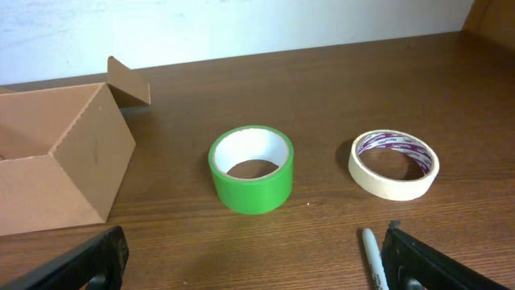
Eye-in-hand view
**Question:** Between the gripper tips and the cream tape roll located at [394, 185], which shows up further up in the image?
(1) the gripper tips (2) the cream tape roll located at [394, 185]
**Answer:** (2) the cream tape roll located at [394, 185]

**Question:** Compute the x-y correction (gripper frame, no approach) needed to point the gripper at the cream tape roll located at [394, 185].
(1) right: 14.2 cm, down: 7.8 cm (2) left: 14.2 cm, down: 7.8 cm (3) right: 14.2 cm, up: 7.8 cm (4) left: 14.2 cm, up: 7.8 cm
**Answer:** (1) right: 14.2 cm, down: 7.8 cm

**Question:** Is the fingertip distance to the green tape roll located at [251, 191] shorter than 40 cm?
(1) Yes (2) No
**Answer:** (1) Yes

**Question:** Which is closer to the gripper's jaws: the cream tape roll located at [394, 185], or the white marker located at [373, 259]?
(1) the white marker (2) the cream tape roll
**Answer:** (1) the white marker

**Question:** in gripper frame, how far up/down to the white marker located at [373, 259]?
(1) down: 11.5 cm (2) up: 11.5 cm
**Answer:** (1) down: 11.5 cm

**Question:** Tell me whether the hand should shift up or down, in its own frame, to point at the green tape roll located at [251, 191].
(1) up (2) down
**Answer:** (2) down

